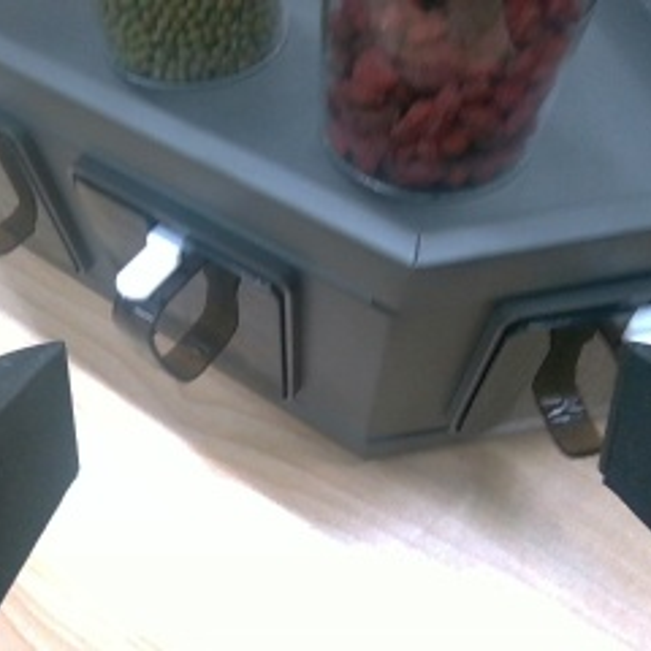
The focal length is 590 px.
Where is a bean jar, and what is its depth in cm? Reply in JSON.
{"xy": [440, 66], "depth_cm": 13.1}
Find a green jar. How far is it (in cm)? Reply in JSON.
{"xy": [180, 42], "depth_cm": 17.1}
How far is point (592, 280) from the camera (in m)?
0.142
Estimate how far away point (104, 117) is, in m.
0.155
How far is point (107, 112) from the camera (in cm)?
15.4
